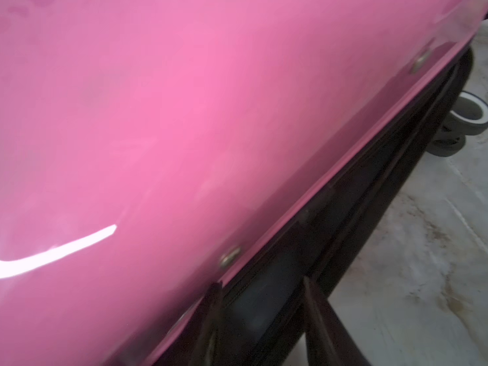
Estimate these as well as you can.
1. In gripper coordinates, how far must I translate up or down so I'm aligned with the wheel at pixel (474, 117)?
Go 2.4 cm up.
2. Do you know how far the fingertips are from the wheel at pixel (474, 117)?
My estimate: 30.1 cm.
